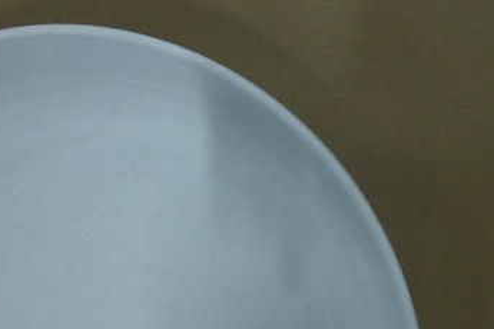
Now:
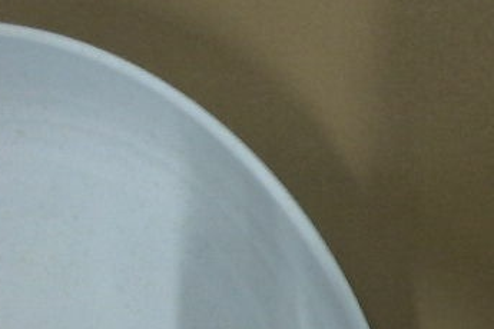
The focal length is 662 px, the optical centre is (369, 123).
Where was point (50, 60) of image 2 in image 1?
[158, 56]
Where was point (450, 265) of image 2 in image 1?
[453, 227]
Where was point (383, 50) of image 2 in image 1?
[413, 60]
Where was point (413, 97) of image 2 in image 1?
[434, 99]
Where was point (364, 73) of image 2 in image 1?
[398, 77]
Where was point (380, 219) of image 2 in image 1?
[402, 190]
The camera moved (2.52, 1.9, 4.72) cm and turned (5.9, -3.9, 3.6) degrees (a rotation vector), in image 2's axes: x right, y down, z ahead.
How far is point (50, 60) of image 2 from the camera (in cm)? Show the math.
Match in image 1: (158, 56)
Lens distortion: small
Without the rotation = (158, 56) rotated by (-5.9, 3.9, -3.6) degrees = (206, 137)
Shift in x = 206 - 50 = 156 px
Pixels from centre = 206 - 369 = -163 px
Depth = (focal length * move right - pixels from centre * move ahead) / shift = (662 * 2.52 - (-163) * 4.72) / 156 = (1668.24 - (-769.36)) / 156 = 2437.6 / 156 = 15.6 cm
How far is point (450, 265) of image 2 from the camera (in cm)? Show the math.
Match in image 1: (453, 227)
Lens distortion: small
Without the rotation = (453, 227) rotated by (-5.9, 3.9, -3.6) degrees = (510, 293)
Shift in x = 510 - 450 = 60 px
Pixels from centre = 510 - 369 = 141 px
Depth = (focal length * move right - pixels from centre * move ahead) / shift = (662 * 2.52 - 141 * 4.72) / 60 = (1668.24 - 665.52) / 60 = 1002.72 / 60 = 16.7 cm
